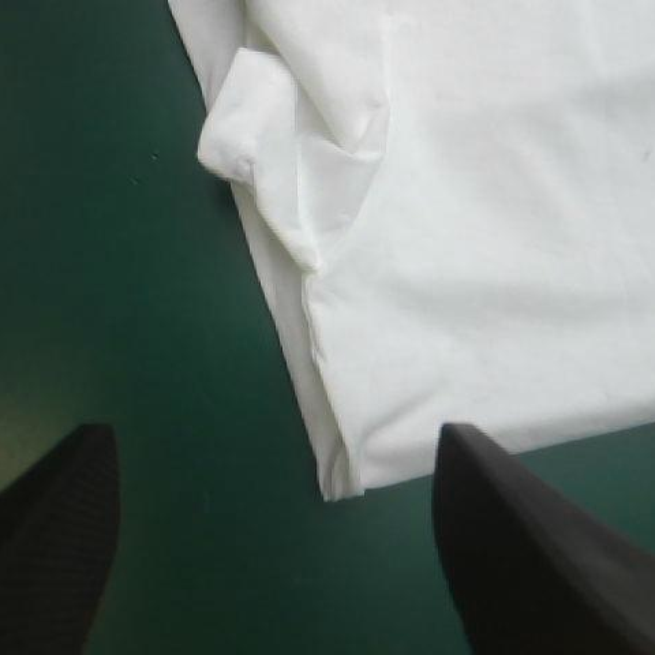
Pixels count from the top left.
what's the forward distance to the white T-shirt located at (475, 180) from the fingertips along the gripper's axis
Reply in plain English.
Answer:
To be level with the white T-shirt located at (475, 180), the gripper must still advance 18.5 cm.
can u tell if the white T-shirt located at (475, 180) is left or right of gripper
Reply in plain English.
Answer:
Horizontally, the white T-shirt located at (475, 180) is offset from the gripper to the right.
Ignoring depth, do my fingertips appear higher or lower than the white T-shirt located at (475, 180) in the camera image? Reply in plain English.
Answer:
In the camera image, the fingertips appear lower than the white T-shirt located at (475, 180).
